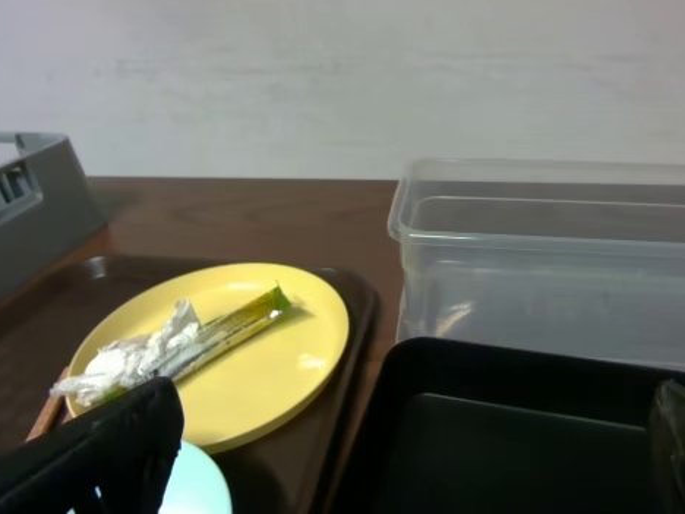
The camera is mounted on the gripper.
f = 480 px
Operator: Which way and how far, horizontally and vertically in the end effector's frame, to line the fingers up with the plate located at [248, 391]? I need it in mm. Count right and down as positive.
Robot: [-106, 143]
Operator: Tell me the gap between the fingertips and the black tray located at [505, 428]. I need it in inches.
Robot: 8.4
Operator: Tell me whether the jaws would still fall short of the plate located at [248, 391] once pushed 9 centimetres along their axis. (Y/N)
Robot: Y
